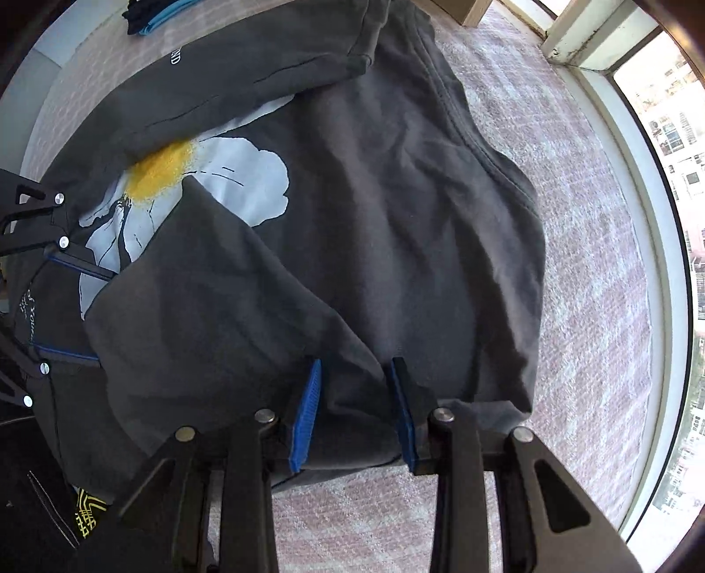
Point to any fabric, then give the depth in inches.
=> 356,364, 4 in
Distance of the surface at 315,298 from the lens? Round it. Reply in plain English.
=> Looks like 5 in.
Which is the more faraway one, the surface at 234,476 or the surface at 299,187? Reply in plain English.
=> I think the surface at 299,187.
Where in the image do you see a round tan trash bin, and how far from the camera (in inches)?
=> I'd need a view that shows the round tan trash bin, and this one doesn't.
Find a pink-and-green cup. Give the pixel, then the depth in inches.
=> I can't answer that: there isn't a pink-and-green cup in the photo.
